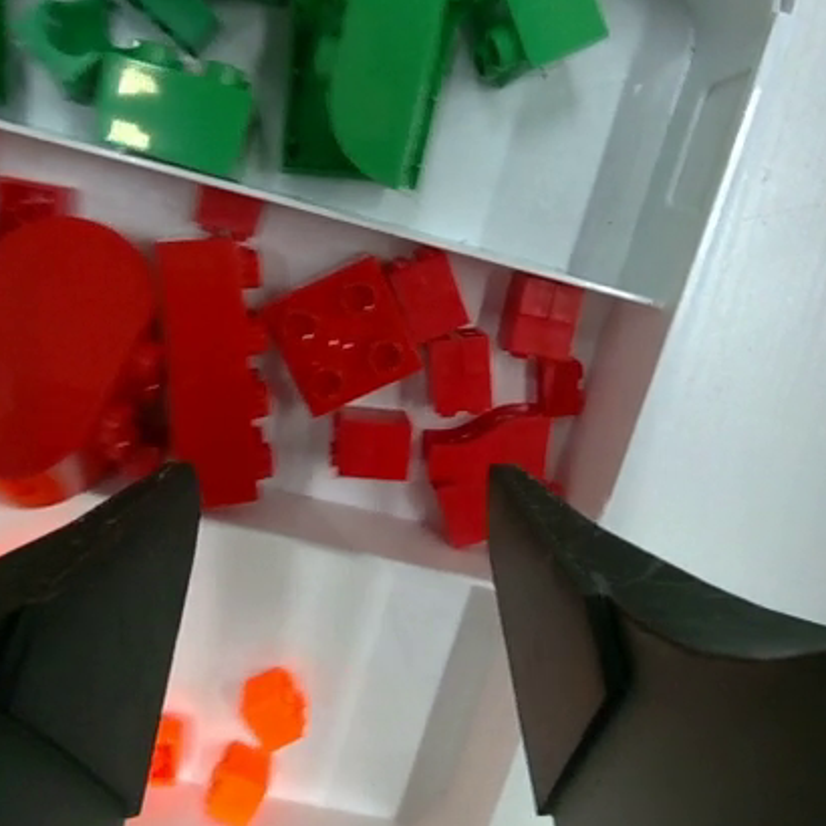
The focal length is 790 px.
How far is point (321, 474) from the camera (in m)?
0.22
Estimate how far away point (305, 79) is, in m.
0.18
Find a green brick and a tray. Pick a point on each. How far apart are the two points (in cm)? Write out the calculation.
Green brick: pixel (166, 111), depth ≈ 16.9 cm
Tray: pixel (583, 172), depth ≈ 21.0 cm
Gap across the image ≈ 10.1 cm
Depth gap = 21.0 − 16.9 = 4.1 cm
Total distance = √(gap across the image² + depth gap²) = √(10.1² + 4.1²) = 10.9 cm
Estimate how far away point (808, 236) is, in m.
0.22
